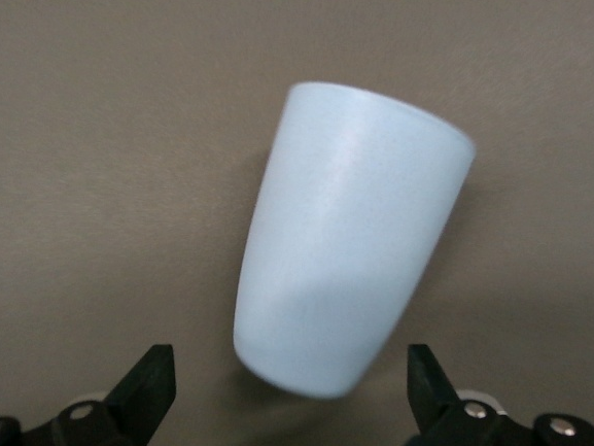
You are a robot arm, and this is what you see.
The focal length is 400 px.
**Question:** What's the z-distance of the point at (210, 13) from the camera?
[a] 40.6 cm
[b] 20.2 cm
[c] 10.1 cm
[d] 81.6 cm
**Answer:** b

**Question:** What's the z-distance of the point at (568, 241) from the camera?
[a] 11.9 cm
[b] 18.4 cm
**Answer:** b

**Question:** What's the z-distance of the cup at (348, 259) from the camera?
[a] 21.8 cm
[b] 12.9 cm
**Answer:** b

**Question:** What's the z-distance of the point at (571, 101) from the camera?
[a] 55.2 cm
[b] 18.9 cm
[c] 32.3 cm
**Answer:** b

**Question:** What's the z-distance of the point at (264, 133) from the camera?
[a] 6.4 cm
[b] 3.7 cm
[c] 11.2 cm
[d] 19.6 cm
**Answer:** d

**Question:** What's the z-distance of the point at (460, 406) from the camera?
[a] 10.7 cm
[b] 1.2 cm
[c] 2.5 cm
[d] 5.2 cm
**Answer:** a

